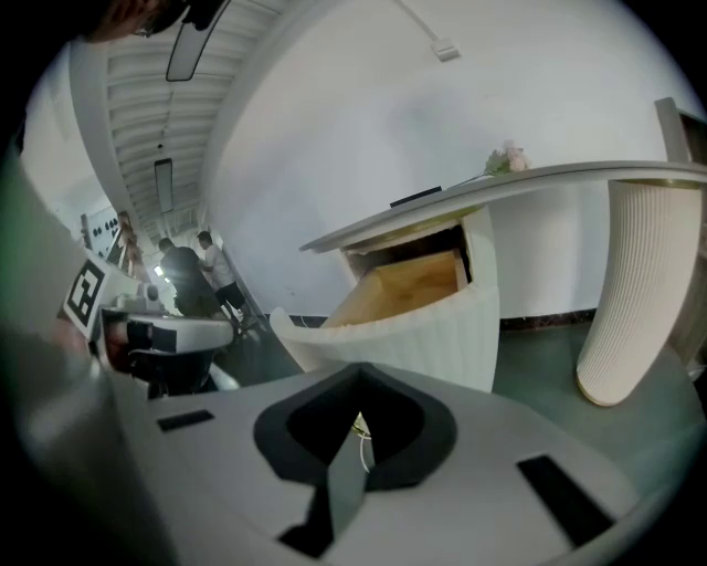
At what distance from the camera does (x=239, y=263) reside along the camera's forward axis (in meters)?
2.176

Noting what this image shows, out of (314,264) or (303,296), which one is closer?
(314,264)

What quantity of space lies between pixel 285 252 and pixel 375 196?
0.965 metres

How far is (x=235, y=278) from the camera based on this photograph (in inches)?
93.79

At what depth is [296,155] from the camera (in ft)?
2.841

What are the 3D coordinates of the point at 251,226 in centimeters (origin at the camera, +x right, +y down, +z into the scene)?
(-110.5, -56.5, 151.7)

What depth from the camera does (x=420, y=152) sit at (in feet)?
1.875

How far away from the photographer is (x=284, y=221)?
1207mm

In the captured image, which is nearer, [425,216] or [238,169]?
[425,216]

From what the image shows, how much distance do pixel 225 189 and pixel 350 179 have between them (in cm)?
176.3

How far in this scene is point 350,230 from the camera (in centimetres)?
21.1

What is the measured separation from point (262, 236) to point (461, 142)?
5.498ft

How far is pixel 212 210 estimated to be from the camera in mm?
1974

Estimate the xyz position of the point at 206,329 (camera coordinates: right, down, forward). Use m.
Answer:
(-0.127, 0.042, 0.108)

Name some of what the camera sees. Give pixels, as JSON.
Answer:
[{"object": "ribbed white table leg", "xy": [629, 297]}]

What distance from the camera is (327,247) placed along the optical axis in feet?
0.848

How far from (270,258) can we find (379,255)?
150.0 centimetres

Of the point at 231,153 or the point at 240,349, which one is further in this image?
the point at 240,349
